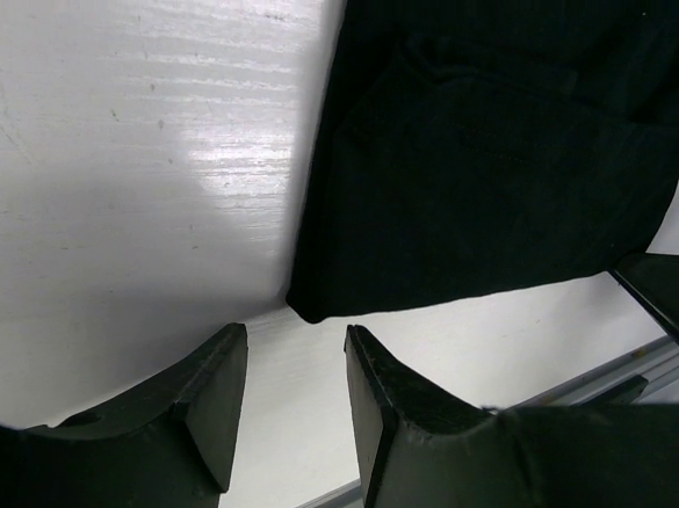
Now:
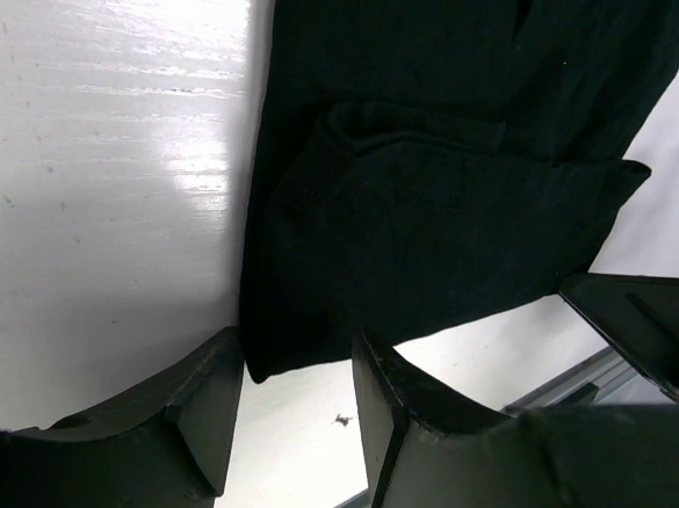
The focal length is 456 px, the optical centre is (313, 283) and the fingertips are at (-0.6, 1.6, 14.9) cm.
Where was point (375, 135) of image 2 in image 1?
[451, 65]
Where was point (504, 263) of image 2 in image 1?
[562, 231]
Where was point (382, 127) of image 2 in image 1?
[457, 59]
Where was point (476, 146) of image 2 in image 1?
[547, 93]
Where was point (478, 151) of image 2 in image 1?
[549, 98]
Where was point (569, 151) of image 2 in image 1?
[639, 112]
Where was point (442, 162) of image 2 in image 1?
[512, 106]
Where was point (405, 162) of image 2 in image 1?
[474, 102]
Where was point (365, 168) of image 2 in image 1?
[435, 101]
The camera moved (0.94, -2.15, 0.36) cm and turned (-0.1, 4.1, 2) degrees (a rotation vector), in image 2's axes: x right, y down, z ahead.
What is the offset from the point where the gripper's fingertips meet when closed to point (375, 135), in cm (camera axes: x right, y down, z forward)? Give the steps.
Same point in image 1: (451, 65)
Lens distortion: small
Without the rotation = (451, 65) rotated by (0.1, -4.1, -2) degrees = (409, 64)
Disparity in y = 64 - 135 = -71 px
Pixels from centre = 64 - 283 = -219 px
Depth = (focal length × move down - pixels from centre × move ahead) / disparity = (456 × (-2.15) - (-219) × 0.36) / (-71) = (-980.4 - (-78.84)) / (-71) = -901.56 / (-71) = 12.7 cm
Right of the camera = (x - centre x) × depth / focal length = (375 - 313) × 12.7 / 456 = 1.7 cm
Down from the camera = (y - centre y) × depth / focal length = (135 - 283) × 12.7 / 456 = -4.1 cm
Offset = (right, down, depth) - fingertips = (1.7, -4.1, 12.7) - (-0.6, 1.6, 14.9) = (2.3, -5.7, -2.2) cm
Is that point where the fingertips would close? no
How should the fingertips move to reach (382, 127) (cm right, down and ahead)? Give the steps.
Same point in image 1: (457, 59)
Lens distortion: small
Without the rotation = (457, 59) rotated by (0.1, -4.1, -2) degrees = (414, 58)
Disparity in y = 58 - 127 = -69 px
Pixels from centre = 58 - 283 = -225 px
Depth = (focal length × move down - pixels from centre × move ahead) / disparity = (456 × (-2.15) - (-225) × 0.36) / (-69) = (-980.4 - (-81)) / (-69) = -899.4 / (-69) = 13.0 cm
Right of the camera = (x - centre x) × depth / focal length = (382 - 313) × 13.0 / 456 = 2.0 cm
Down from the camera = (y - centre y) × depth / focal length = (127 - 283) × 13.0 / 456 = -4.4 cm
Offset = (right, down, depth) - fingertips = (2.0, -4.4, 13.0) - (-0.6, 1.6, 14.9) = (2.6, -6.0, -1.9) cm
Is that point where the fingertips would close? no
